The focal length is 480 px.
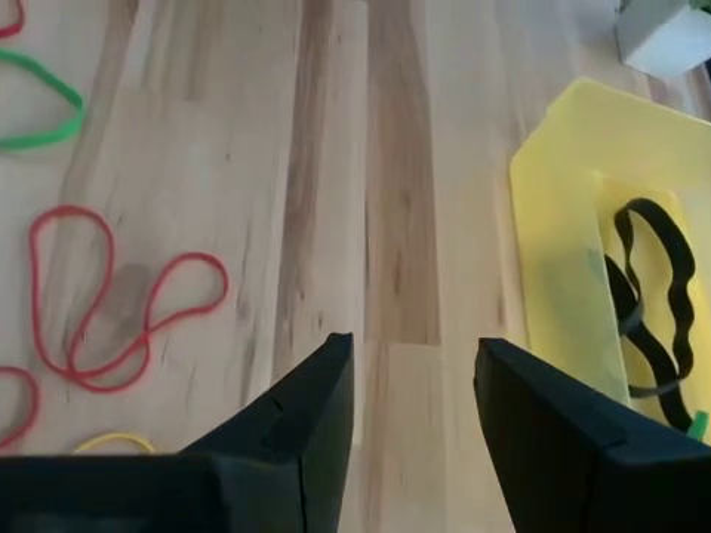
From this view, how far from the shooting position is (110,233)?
0.214m

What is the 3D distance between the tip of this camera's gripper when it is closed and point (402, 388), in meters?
0.134

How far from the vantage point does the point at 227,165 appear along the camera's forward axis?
24.5 cm

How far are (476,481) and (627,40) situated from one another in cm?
38.5

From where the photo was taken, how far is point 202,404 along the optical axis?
0.666 ft

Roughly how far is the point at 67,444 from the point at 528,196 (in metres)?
0.263

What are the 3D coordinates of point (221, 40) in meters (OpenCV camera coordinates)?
(-0.074, -0.126, 0.270)

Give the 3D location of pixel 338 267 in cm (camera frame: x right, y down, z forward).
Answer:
(-0.8, 0.0, 24.7)

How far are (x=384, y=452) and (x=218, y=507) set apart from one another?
19.9 centimetres

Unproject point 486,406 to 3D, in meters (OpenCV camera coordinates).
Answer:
(0.026, 0.028, 0.094)

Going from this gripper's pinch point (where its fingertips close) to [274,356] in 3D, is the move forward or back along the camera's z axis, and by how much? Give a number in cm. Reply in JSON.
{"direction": "forward", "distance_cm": 11.2}

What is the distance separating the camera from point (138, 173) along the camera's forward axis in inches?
9.00

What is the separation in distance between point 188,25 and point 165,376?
19.0 centimetres

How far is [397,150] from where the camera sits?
0.287 metres

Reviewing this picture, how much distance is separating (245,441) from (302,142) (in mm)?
225

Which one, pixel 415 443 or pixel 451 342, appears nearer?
pixel 415 443

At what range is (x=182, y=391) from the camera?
0.665 feet

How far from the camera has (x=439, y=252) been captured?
0.890 feet

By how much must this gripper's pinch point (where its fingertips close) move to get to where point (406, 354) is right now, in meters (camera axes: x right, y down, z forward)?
(0.011, 0.026, 0.135)

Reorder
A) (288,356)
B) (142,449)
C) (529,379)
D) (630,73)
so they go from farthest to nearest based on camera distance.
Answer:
(630,73) → (288,356) → (142,449) → (529,379)

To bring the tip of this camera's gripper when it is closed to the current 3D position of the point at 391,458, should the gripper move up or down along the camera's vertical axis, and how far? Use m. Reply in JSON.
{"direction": "down", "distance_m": 0.070}

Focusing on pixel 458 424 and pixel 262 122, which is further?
pixel 262 122

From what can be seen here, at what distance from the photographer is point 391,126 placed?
29.2cm

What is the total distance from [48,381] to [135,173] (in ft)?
0.319

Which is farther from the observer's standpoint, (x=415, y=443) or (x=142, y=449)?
(x=415, y=443)

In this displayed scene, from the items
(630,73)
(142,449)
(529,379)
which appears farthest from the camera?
(630,73)

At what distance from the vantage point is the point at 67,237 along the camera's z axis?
0.208m
